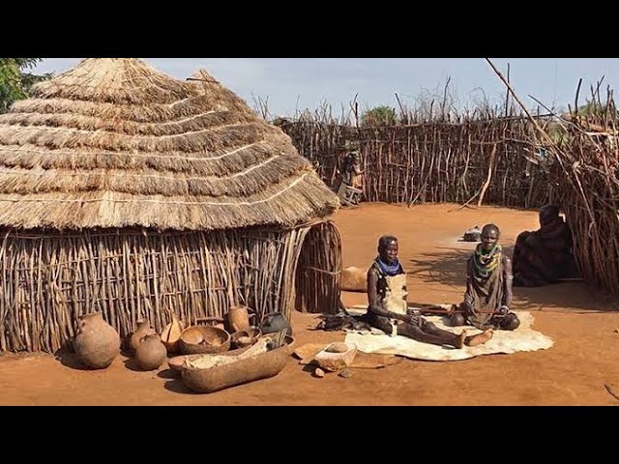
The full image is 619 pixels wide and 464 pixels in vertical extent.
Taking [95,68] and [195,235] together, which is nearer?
[195,235]

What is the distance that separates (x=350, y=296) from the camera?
29.1 feet

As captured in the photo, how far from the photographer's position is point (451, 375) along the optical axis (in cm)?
569

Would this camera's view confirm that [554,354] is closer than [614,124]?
Yes

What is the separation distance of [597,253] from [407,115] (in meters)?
9.57

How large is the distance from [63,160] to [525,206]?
40.2ft

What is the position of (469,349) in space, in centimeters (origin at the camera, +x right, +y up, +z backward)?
(158, -116, -629)

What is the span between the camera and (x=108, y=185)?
648 cm

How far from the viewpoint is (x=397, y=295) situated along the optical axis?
23.0ft

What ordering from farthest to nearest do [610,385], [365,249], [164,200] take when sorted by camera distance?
[365,249] → [164,200] → [610,385]

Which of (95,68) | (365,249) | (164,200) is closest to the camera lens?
(164,200)

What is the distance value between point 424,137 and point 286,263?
10.7 meters

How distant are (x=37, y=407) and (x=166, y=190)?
2472 mm

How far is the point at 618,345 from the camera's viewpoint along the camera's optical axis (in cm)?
644

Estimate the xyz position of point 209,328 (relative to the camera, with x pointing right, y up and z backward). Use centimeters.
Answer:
(-100, -97, -639)

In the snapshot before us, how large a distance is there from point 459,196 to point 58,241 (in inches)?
485

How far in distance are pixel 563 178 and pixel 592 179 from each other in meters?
0.73

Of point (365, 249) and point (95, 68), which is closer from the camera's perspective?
point (95, 68)

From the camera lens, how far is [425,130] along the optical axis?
16.6m

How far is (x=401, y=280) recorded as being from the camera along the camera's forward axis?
276 inches

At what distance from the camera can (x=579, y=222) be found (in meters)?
8.18

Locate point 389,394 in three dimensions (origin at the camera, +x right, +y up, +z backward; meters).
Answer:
(0.66, -1.35, -5.30)

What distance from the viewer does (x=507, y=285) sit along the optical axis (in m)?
6.95
